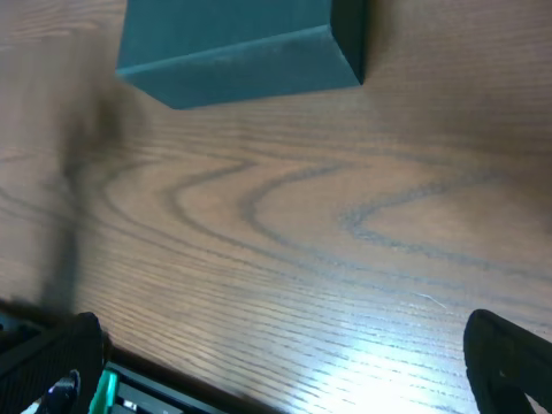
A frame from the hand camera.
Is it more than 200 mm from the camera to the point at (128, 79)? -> Yes
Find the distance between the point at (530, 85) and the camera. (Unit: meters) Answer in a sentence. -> Seen from the camera, the point at (530, 85) lies at a depth of 0.248 m.
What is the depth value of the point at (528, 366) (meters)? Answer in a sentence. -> Seen from the camera, the point at (528, 366) lies at a depth of 0.070 m.
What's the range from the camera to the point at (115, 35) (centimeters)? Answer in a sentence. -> The distance from the camera to the point at (115, 35) is 47.3 cm.
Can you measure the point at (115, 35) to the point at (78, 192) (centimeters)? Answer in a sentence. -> The point at (115, 35) and the point at (78, 192) sit about 20.6 cm from each other.
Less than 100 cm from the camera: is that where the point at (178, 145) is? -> Yes
